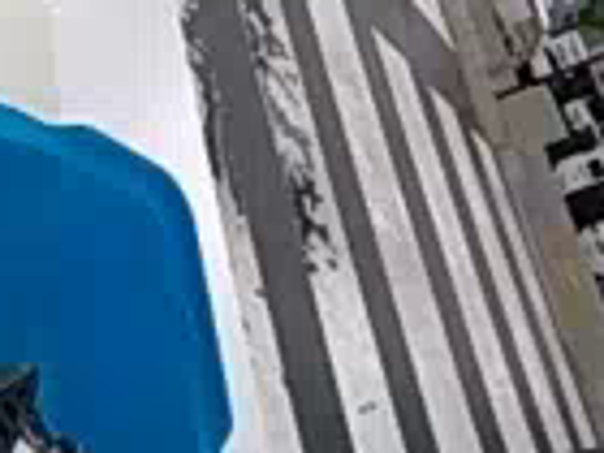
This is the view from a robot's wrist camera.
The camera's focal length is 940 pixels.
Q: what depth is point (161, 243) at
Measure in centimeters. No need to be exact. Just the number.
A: 42
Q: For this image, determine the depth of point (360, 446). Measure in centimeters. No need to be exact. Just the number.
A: 273
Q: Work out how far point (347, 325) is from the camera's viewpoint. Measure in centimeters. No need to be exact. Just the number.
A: 298
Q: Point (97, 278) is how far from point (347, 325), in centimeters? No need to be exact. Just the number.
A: 258
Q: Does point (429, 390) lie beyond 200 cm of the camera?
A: yes
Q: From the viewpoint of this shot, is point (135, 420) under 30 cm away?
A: no
